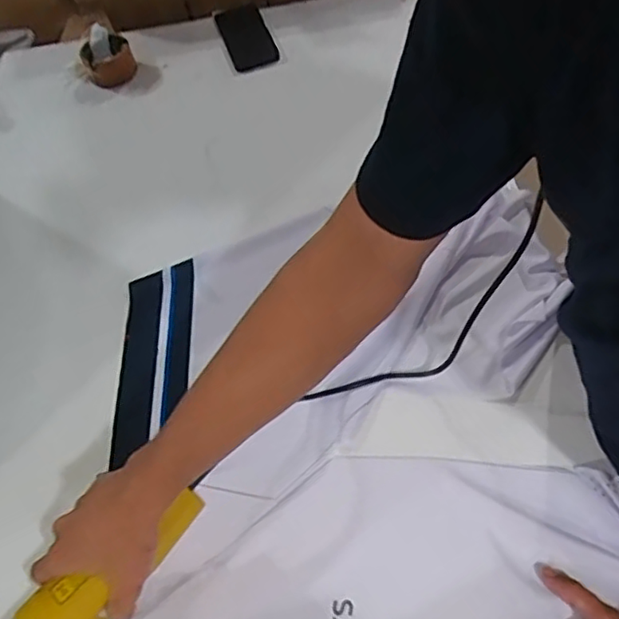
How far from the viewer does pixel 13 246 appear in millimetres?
874

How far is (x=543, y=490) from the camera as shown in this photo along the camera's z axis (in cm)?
58.2

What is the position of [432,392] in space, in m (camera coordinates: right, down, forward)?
(0.132, 0.089, 0.656)

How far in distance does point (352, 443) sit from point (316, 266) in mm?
265

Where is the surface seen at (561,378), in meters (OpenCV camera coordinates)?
(0.271, 0.074, 0.653)

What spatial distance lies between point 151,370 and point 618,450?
0.50 m

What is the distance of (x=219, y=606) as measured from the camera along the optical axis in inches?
22.17

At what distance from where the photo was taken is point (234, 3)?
41.63 inches

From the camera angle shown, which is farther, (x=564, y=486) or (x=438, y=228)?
(x=564, y=486)

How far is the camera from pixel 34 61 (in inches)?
42.55

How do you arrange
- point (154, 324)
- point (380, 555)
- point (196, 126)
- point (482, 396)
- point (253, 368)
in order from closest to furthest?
point (253, 368) → point (380, 555) → point (482, 396) → point (154, 324) → point (196, 126)

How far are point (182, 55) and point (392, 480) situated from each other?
0.78 m

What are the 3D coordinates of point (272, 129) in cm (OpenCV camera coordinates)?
(-5.5, -27.1, 94.4)

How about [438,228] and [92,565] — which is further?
[92,565]

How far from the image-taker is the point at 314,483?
61.4 cm

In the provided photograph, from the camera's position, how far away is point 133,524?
469 millimetres

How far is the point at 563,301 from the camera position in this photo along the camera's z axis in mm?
679

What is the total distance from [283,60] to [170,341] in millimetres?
535

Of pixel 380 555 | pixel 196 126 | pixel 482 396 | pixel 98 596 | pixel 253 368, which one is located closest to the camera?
pixel 253 368

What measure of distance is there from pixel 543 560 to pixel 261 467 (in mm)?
281

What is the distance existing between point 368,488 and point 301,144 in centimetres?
50.7

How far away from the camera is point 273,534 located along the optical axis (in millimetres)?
594

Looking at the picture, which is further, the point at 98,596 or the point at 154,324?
the point at 154,324
